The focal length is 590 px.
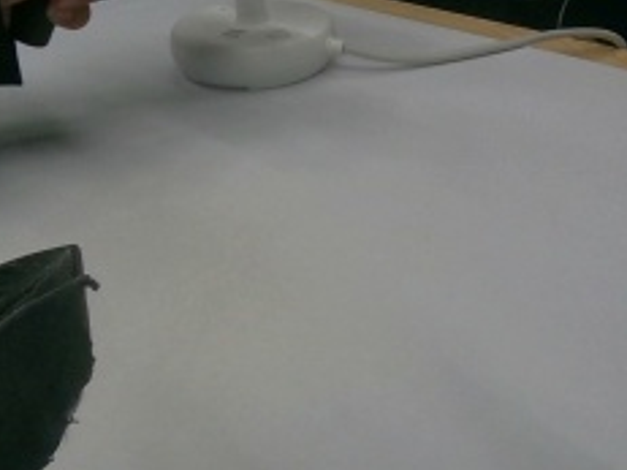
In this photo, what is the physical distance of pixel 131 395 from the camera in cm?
19.9

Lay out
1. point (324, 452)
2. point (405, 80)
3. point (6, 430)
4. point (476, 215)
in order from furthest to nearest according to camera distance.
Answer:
1. point (405, 80)
2. point (476, 215)
3. point (324, 452)
4. point (6, 430)

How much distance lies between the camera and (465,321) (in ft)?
0.725

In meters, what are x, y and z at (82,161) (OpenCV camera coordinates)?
(-0.128, -0.041, 0.326)

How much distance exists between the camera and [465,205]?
281mm

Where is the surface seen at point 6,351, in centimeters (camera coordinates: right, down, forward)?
(-3.6, 1.4, 6.9)

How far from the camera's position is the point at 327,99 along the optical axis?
38.3cm

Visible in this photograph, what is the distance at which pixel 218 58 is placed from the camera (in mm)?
386

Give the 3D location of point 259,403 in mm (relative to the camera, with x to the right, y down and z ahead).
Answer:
(-18, 55, 194)

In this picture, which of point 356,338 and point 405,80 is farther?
point 405,80

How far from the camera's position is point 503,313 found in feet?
0.735

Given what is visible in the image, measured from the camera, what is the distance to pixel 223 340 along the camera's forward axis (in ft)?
0.714

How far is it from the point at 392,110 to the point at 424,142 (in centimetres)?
4.4

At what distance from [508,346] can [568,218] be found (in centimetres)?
9.0

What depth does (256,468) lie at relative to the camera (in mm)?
176

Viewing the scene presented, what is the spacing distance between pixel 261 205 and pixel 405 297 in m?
0.091

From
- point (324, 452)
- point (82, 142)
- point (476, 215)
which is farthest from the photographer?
point (82, 142)

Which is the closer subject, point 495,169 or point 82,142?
point 495,169

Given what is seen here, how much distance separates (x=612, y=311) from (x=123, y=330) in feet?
0.608

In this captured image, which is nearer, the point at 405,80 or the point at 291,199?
the point at 291,199

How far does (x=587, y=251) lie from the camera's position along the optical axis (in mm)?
252

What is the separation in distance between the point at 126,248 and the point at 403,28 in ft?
1.059

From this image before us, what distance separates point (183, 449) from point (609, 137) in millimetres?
281
